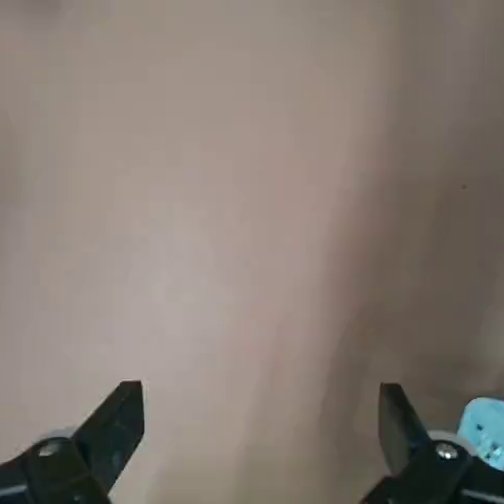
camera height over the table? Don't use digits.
sixty centimetres
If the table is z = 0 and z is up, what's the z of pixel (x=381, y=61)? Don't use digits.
zero centimetres
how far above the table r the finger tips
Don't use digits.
forty-five centimetres
